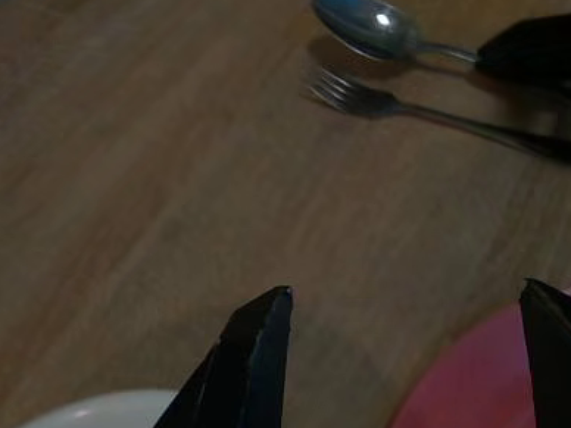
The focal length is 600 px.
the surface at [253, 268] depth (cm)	29.5
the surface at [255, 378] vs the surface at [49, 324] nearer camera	surface at [255, 378]
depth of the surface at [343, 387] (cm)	24.9
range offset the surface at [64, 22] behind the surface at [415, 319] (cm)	19.5
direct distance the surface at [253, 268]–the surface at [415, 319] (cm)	8.3
